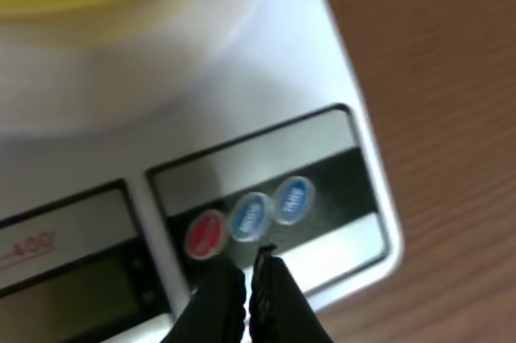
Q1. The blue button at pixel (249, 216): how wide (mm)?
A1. 13

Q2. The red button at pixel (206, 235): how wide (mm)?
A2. 12

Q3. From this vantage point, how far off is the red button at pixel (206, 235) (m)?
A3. 0.119

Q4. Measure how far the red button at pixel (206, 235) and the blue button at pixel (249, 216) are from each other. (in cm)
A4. 1.4

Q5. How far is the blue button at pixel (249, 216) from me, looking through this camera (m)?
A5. 0.122

